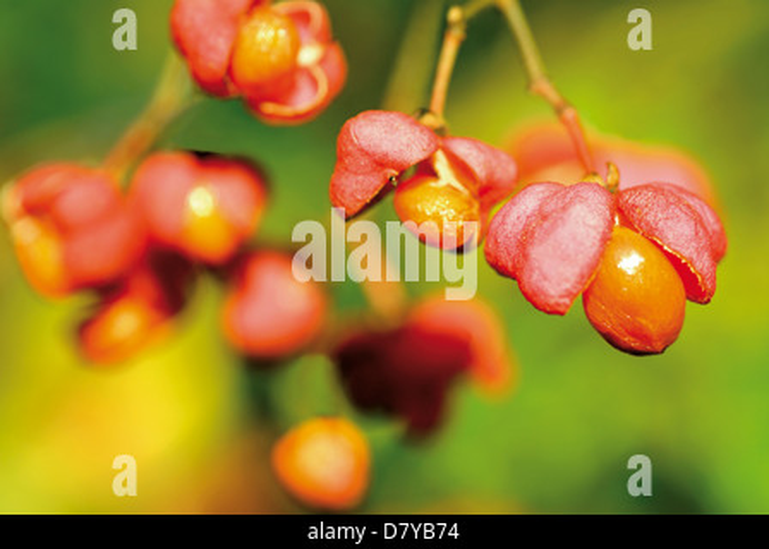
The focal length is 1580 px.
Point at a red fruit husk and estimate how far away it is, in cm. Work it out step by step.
Position in the image: (625, 155)
Edges: (508, 148), (709, 179)
Size in pixels = √((709 - 508)² + (179 - 148)²) = 203 px
Actual size ≈ 1.4 cm
Distance from the camera = focal length · actual size / size in pixels = 1580 · 1.4 / 203 = 10.9 cm
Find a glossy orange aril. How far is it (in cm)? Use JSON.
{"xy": [635, 295], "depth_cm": 8.1}
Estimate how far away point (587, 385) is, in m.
0.12
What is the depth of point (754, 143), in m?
0.12
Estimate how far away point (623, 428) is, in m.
0.12
